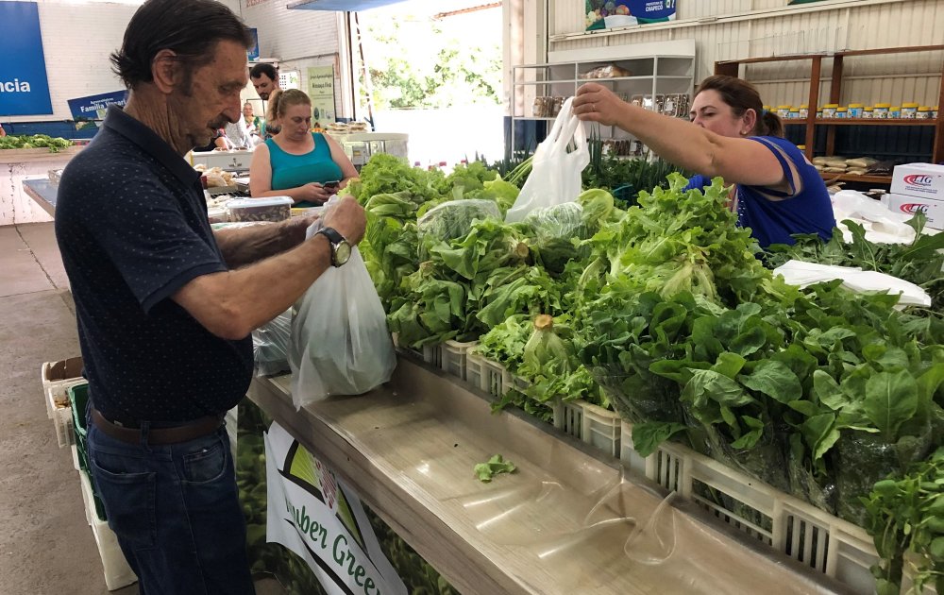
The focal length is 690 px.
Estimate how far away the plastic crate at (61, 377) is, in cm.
348.6
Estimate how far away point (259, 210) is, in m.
3.492
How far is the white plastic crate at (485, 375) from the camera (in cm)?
181.2
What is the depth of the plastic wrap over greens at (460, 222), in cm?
220.1
